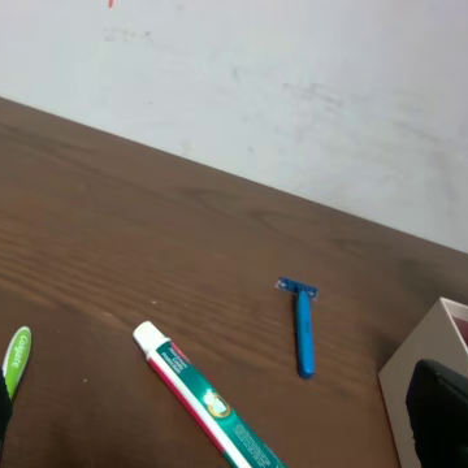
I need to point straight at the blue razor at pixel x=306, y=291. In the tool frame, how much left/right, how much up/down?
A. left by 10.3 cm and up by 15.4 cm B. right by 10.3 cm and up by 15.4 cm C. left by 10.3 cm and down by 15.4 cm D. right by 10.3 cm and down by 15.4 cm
D. right by 10.3 cm and down by 15.4 cm
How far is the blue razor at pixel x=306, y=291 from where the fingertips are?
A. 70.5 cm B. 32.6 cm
B. 32.6 cm
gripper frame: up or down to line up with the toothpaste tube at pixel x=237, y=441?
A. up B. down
B. down
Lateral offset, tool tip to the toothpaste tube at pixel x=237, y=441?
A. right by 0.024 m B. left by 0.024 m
A. right by 0.024 m
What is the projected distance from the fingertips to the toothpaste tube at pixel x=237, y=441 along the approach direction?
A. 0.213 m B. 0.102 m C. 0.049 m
B. 0.102 m
